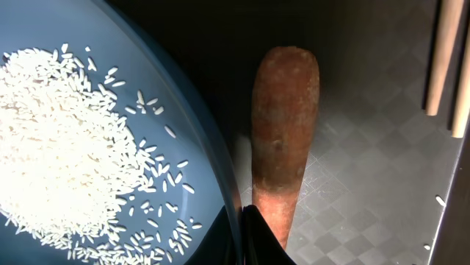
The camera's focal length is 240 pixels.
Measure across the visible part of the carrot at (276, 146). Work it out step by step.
Actual span ≈ 2.5 cm
Opposite edges: (251, 144), (309, 149)
Apparent span = √((309 − 251)² + (149 − 144)²) = 58 px
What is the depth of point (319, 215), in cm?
13.3
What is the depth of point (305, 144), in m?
0.100
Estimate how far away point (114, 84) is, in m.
0.115
